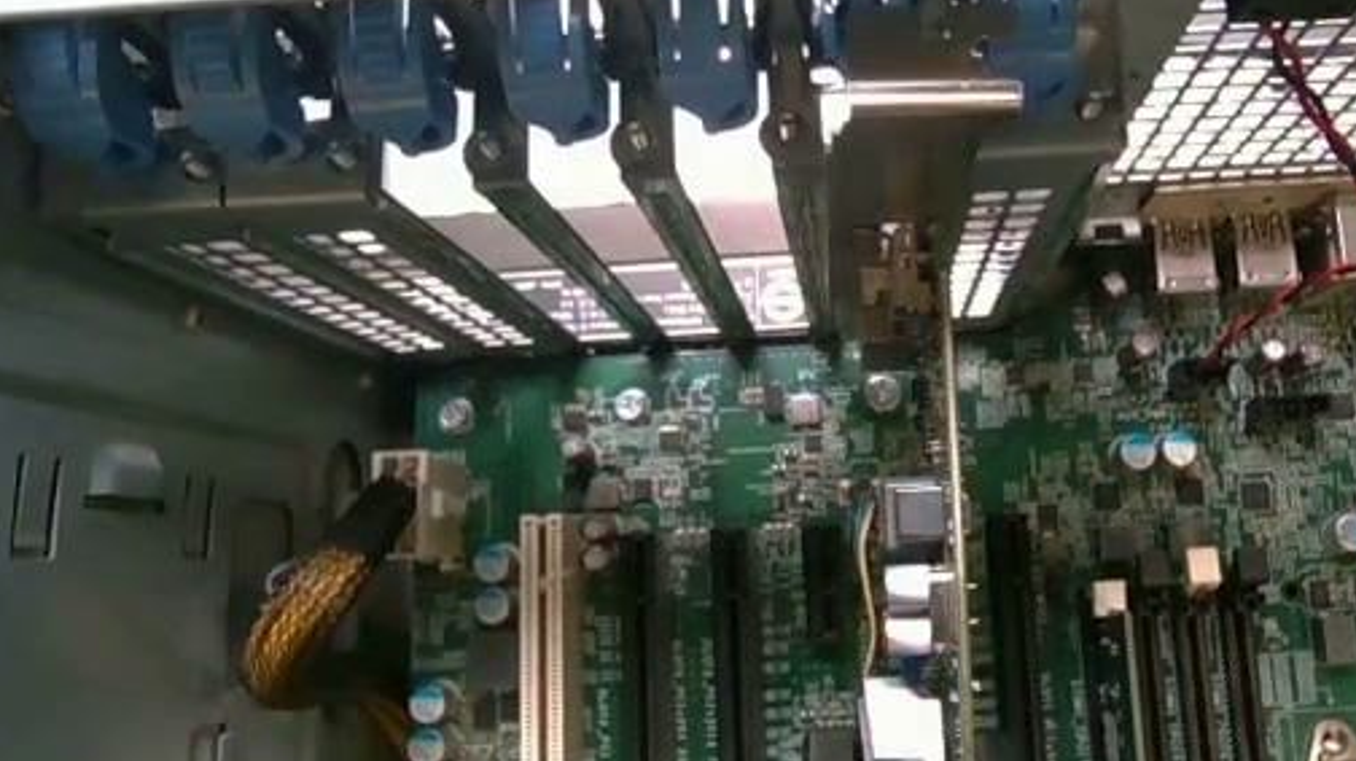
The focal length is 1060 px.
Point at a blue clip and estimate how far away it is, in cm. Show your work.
Pixel: (391, 68)
Edges: (340, 88), (445, 62)
Size in the image = sqrt((445 - 340)^2 + (88 - 62)^2) = 108 px
Physical size ≈ 1.3 cm
Distance = focal length * physical size / size in the image = 1060 * 1.3 / 108 = 12.8 cm
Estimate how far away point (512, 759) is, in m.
0.232
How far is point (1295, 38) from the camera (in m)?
0.158
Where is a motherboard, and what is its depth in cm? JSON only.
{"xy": [1343, 601], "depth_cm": 23.3}
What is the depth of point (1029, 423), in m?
0.243
